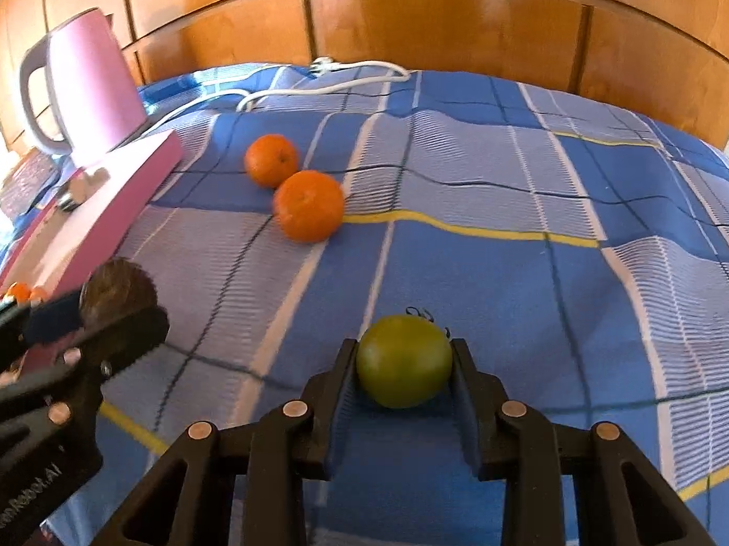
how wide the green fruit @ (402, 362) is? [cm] 3.2 centimeters
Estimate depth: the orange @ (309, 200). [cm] 16.1 centimeters
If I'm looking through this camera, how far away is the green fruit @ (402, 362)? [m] 0.097 meters
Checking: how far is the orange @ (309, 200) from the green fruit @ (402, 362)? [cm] 10.2 centimeters
